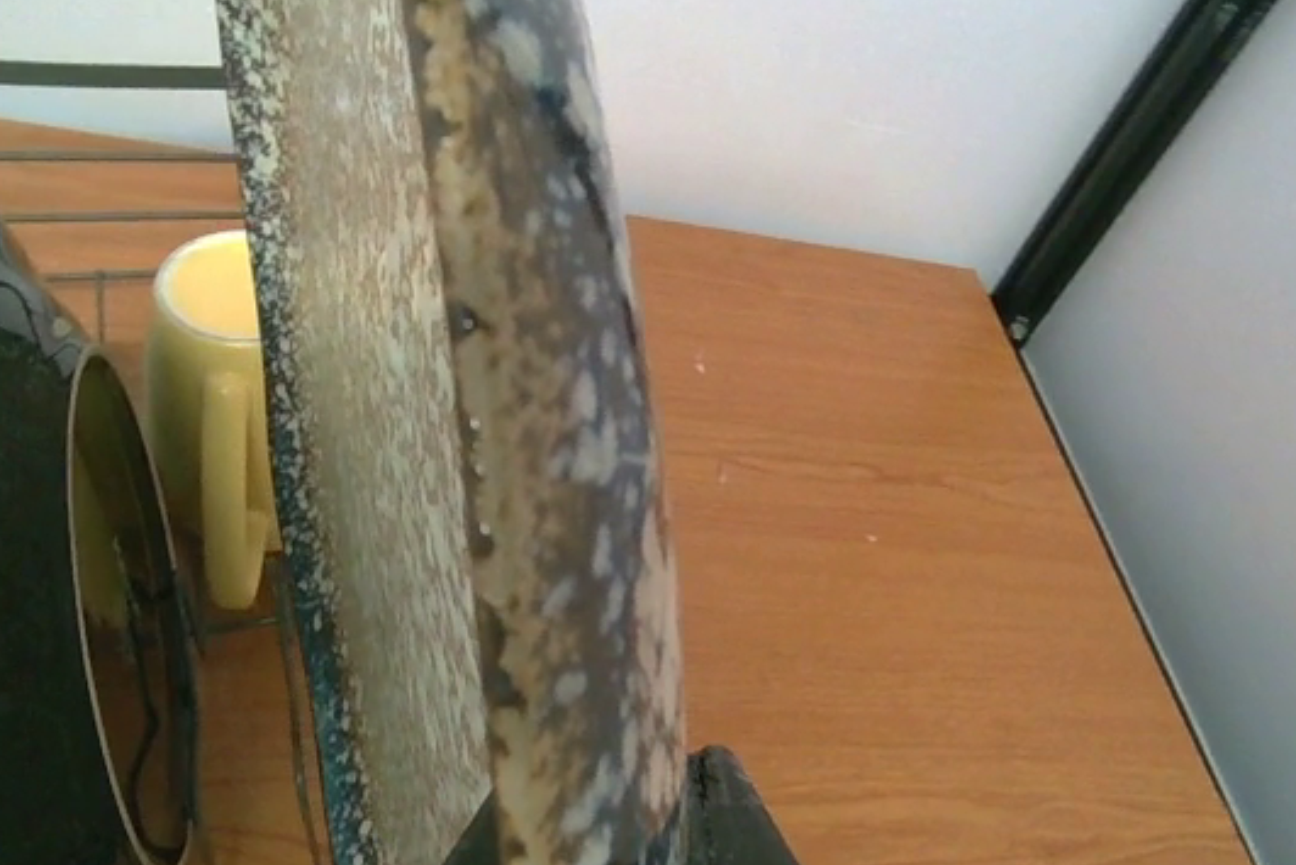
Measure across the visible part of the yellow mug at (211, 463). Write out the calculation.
Physical span: about 12.4 cm
Edges: (190, 242), (225, 608)
Span in the image = sqrt((225 - 190)^2 + (608 - 242)^2) = 368 px
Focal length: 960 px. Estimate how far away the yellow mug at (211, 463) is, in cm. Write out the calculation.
Depth = focal length * physical span / span in the image = 960 * 12.4 / 368 = 32.3 cm
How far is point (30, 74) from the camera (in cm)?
52.1
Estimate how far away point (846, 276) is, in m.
0.605
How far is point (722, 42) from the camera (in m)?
0.526
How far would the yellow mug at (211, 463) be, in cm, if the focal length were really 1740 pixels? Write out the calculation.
Depth = focal length * physical span / span in the image = 1740 * 12.4 / 368 = 58.6 cm
